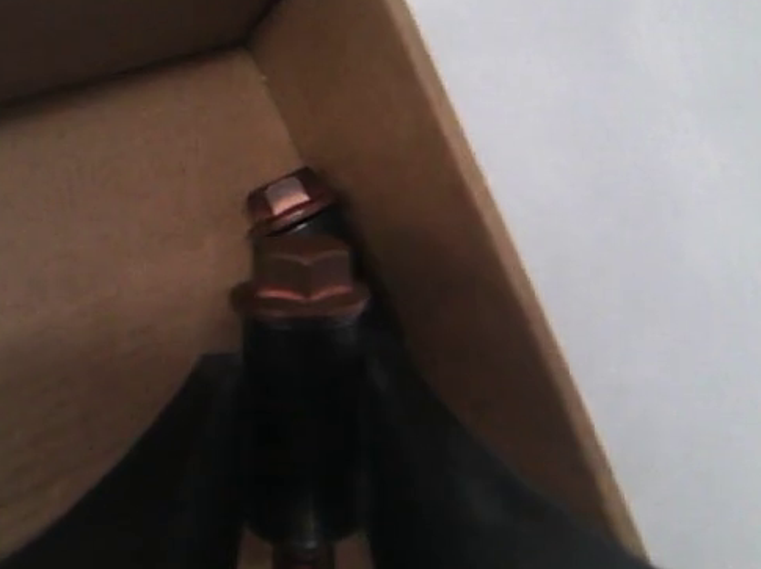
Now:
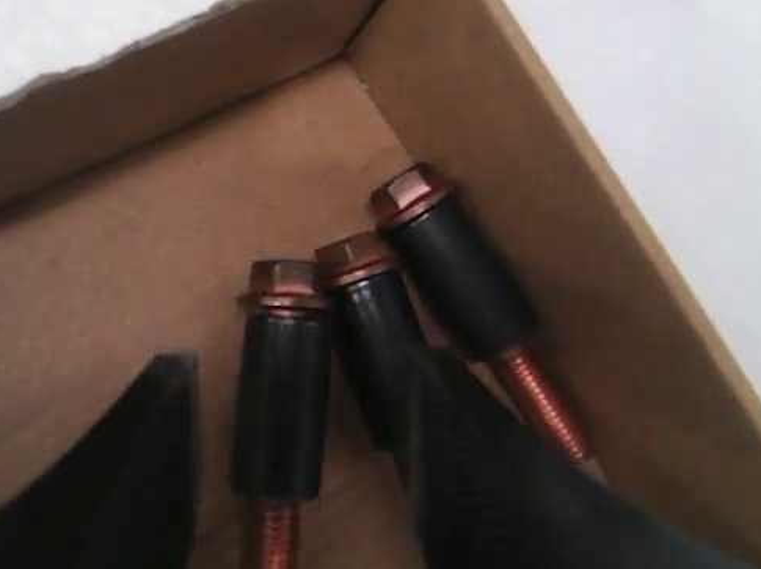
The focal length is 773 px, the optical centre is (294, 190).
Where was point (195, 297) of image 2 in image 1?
[34, 282]
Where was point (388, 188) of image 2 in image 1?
[265, 192]
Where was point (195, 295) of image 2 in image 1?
[34, 281]
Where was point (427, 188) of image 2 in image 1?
[306, 197]
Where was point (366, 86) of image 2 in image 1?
[264, 80]
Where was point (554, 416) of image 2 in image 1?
hidden
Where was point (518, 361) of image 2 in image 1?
hidden
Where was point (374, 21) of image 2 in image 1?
[278, 9]
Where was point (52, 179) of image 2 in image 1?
out of view
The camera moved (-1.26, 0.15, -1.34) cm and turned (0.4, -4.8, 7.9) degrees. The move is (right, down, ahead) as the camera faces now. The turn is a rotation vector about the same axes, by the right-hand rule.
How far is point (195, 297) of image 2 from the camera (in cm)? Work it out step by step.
Match in image 1: (34, 282)
Lens distortion: small
With the camera's turn undone = (34, 282) rotated by (-0.4, 4.8, -7.9) degrees = (119, 315)
Disparity in x = 119 - 195 = -76 px
Pixels from centre = 119 - 294 = -175 px
Depth = (focal length * move right - pixels from centre * move ahead) / disparity = (773 * (-1.26) - (-175) * (-1.34)) / (-76) = (-973.98 - 234.5) / (-76) = -1208.48 / (-76) = 15.9 cm
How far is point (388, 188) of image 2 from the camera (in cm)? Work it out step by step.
Match in image 1: (265, 192)
Lens distortion: small
With the camera's turn undone = (265, 192) rotated by (-0.4, 4.8, -7.9) degrees = (331, 197)
Disparity in x = 331 - 388 = -57 px
Pixels from centre = 331 - 294 = 37 px
Depth = (focal length * move right - pixels from centre * move ahead) / disparity = (773 * (-1.26) - 37 * (-1.34)) / (-57) = (-973.98 - (-49.58)) / (-57) = -924.4 / (-57) = 16.2 cm
